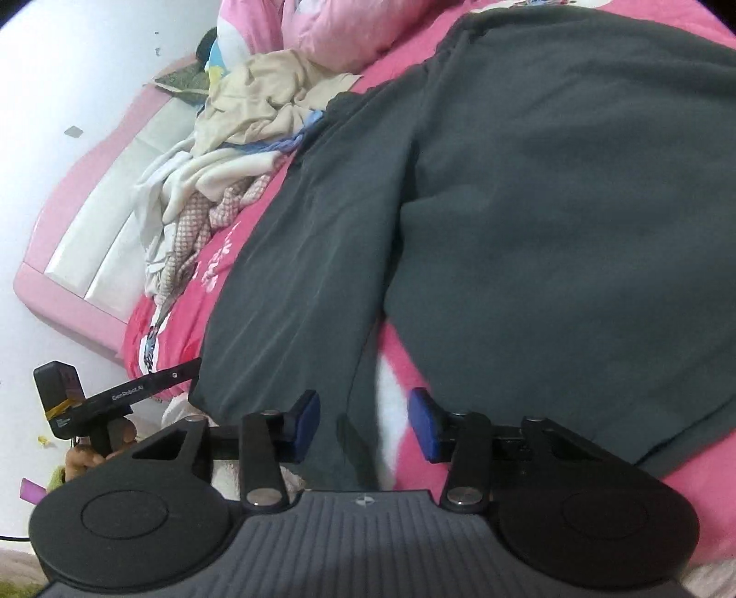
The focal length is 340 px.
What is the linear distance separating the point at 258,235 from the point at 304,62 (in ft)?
1.842

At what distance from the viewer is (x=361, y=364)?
0.177m

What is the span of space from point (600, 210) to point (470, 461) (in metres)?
0.117

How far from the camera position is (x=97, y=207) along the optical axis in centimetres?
94.9

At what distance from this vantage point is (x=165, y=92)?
1129 millimetres

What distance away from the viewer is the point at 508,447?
0.244 ft

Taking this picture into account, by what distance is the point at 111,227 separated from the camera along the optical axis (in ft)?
3.229

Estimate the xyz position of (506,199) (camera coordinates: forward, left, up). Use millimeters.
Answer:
(149, -67, 51)

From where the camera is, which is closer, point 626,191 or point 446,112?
point 626,191

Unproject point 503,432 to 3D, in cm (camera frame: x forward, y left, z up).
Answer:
(8.1, -3.6, -3.4)

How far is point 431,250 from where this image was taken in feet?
0.582

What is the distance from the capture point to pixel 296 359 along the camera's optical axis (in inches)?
8.03

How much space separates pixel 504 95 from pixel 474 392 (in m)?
0.198

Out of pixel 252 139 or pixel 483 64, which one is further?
pixel 252 139

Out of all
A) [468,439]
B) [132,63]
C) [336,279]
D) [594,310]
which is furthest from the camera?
[132,63]

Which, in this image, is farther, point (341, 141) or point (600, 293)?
point (341, 141)

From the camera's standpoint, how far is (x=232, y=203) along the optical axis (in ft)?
1.975

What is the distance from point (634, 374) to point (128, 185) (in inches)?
58.75

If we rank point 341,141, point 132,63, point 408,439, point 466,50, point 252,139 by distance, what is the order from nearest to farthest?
point 408,439, point 466,50, point 341,141, point 252,139, point 132,63

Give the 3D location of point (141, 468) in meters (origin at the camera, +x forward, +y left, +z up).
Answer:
(0.051, 0.046, -0.033)

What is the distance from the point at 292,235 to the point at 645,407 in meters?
0.318

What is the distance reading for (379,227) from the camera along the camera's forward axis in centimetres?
20.4

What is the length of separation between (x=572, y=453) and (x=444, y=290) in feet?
0.348
